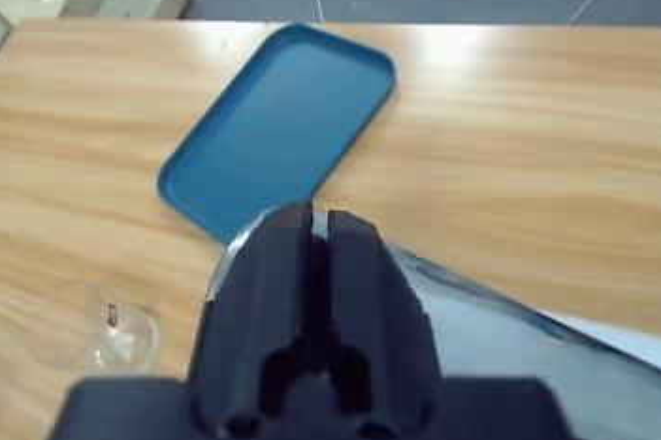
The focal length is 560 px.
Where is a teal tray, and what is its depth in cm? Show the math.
Position in the image: (274, 126)
Endpoints: (200, 226), (350, 42)
Size in pixels = √((350 - 200)² + (226 - 42)²) = 237 px
True size ≈ 23.5 cm
Depth = focal length × true size / size in pixels = 560 × 23.5 / 237 = 55.5 cm
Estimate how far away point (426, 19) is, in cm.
151.8
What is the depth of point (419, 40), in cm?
53.4
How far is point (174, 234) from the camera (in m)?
0.547
